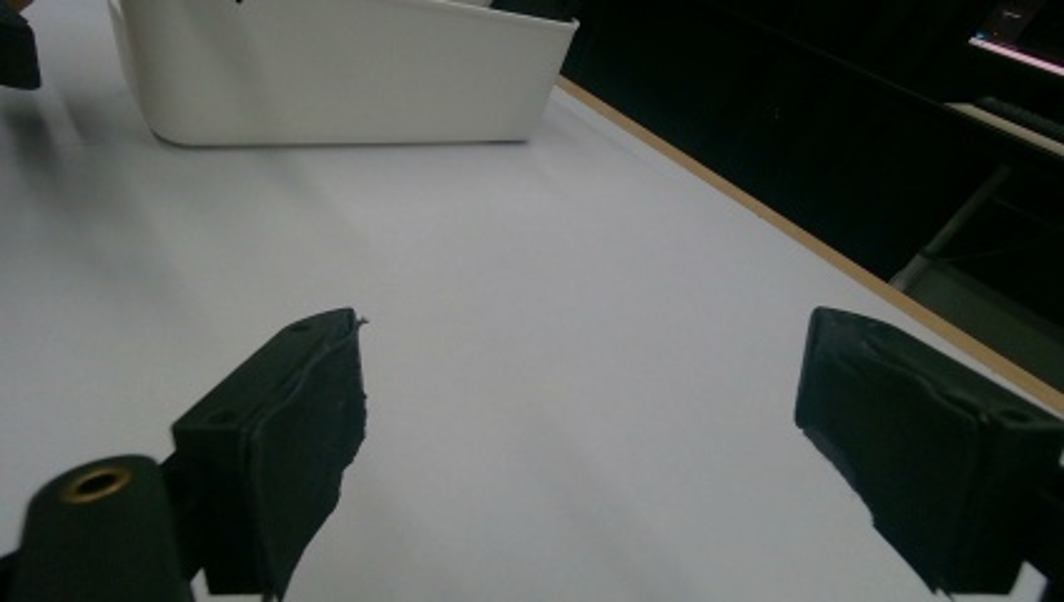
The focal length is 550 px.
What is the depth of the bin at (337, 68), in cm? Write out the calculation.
Real span ≈ 26.3 cm
Edge pixels: (126, 73), (558, 73)
Span in pixels = 558 - 126 = 432 px
Distance = focal length × real span / span in pixels = 550 × 26.3 / 432 = 33.5 cm
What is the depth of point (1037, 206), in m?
1.362
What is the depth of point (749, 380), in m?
0.283
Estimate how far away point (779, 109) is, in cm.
145.2
